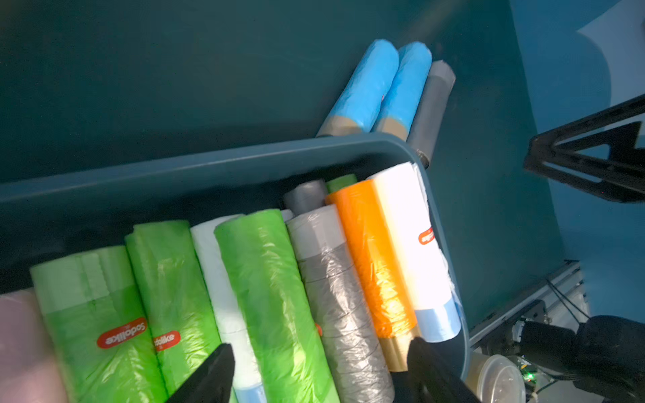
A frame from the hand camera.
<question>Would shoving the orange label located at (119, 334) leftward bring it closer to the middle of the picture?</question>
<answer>No</answer>
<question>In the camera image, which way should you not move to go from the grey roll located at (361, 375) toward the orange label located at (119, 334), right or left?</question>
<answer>Right</answer>
